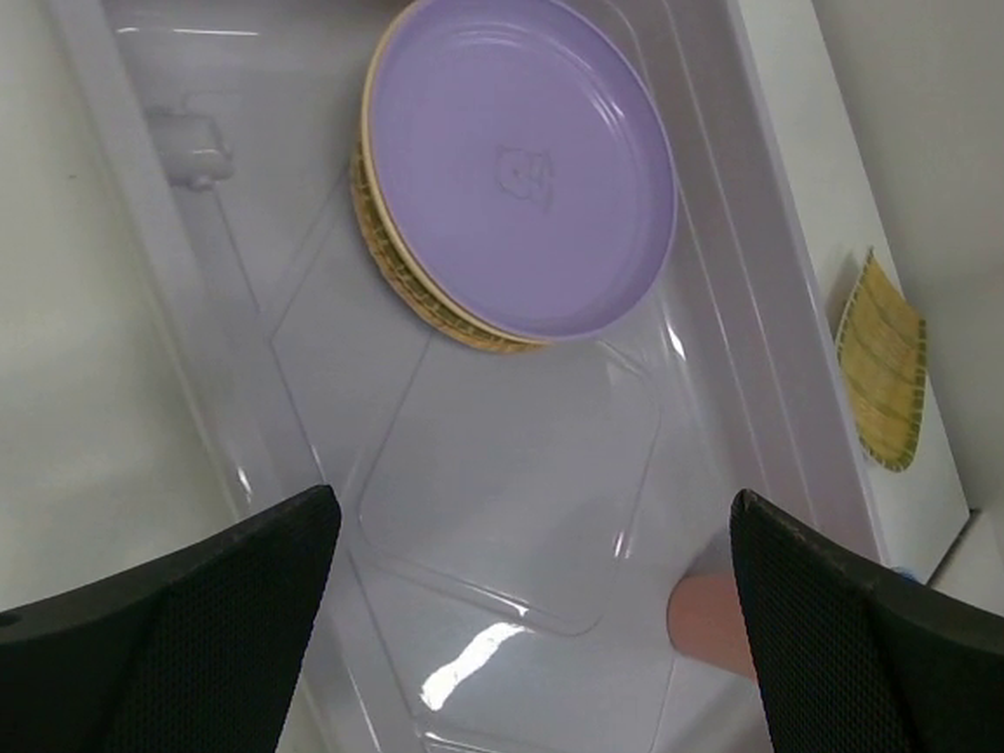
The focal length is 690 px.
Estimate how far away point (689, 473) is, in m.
0.53
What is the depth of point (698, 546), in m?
0.52
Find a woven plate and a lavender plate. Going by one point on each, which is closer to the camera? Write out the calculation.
Woven plate: pixel (884, 359), depth: about 73.1 cm
Lavender plate: pixel (519, 164), depth: about 39.6 cm
Depths: 39.6 < 73.1
Closer: lavender plate
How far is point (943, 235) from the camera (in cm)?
76.7
